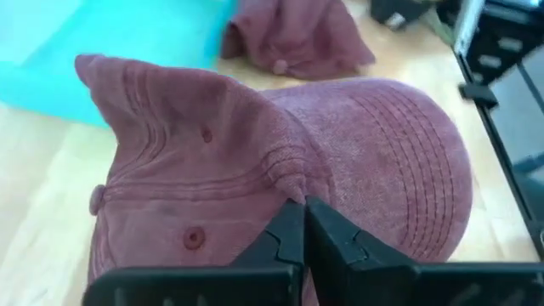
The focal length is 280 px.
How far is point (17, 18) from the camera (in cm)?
28.9
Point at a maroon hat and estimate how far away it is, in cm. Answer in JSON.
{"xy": [297, 36], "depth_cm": 32.0}
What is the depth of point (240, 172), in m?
0.122
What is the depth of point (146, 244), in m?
0.122
